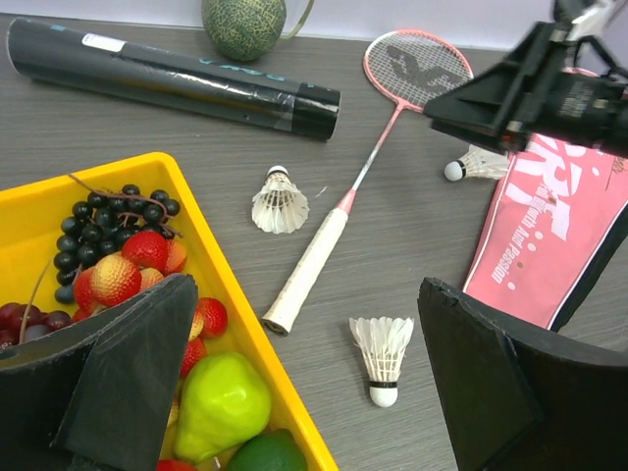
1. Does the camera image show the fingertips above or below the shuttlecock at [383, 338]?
above
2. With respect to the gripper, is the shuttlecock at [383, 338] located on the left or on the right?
right
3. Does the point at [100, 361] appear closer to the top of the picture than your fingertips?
no
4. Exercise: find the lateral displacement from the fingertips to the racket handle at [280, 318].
left 0.029 metres
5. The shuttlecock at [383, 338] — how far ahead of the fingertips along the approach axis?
about 0.081 metres
